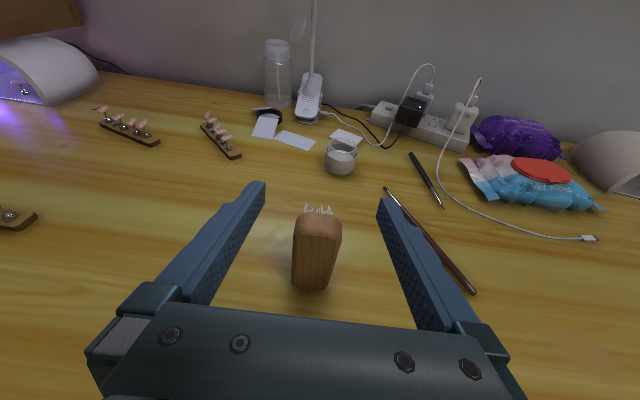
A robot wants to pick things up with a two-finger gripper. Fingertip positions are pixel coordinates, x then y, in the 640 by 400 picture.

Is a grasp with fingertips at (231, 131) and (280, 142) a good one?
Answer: No

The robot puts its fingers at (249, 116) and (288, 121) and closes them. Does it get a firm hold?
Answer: Yes

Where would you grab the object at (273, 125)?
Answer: [[248, 118], [285, 125]]

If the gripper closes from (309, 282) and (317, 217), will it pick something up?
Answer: Yes

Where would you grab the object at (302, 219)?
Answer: [[283, 224], [354, 272]]

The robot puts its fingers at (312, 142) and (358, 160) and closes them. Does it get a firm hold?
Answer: No

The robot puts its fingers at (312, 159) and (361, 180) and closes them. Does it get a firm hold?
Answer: Yes

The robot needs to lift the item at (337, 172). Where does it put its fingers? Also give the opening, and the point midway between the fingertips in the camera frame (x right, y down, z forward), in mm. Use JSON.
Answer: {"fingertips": [[316, 161], [356, 178]], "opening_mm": 67, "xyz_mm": [25, -46, 355]}

